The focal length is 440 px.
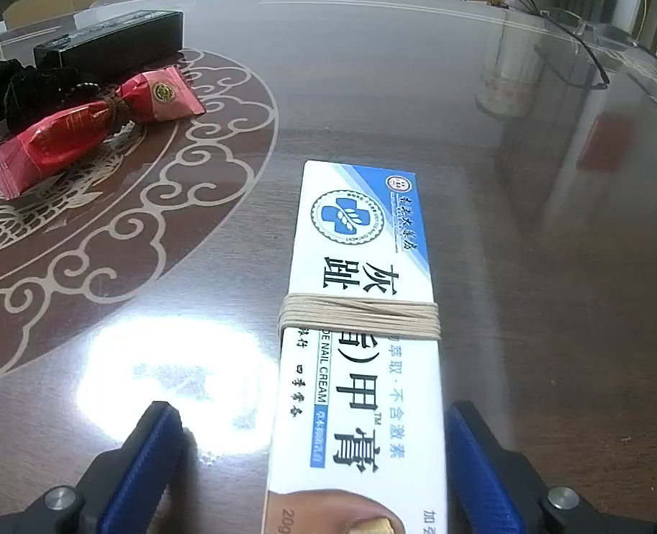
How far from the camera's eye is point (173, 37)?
0.950 ft

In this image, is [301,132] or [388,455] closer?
[388,455]

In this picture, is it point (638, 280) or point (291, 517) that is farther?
point (638, 280)

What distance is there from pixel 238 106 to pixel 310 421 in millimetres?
197

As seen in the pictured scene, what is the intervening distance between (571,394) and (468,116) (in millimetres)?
171

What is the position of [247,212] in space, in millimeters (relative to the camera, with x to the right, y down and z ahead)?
(-33, -22, 178)

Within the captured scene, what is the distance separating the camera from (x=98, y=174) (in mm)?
196

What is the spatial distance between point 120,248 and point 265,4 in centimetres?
34.4

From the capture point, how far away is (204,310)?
0.145m

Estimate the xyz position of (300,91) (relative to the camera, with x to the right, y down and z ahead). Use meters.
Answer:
(-0.016, -0.105, 0.250)

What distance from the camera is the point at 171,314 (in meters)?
0.144

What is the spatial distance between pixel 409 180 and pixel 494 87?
0.173 m

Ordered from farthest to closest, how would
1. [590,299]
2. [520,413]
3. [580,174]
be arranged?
[580,174] > [590,299] > [520,413]

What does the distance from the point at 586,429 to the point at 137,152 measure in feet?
0.754

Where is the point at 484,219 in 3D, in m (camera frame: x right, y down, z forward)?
(0.066, -0.021, 0.180)

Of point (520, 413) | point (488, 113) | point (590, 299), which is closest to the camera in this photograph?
point (520, 413)

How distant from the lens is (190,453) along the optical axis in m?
0.112

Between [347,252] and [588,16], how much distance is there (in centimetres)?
253.7

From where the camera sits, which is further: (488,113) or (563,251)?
(488,113)

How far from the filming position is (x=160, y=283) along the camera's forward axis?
15.2cm

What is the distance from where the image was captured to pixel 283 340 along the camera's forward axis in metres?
0.108

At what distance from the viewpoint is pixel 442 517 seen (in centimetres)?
8.3

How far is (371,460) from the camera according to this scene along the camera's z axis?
0.090 metres
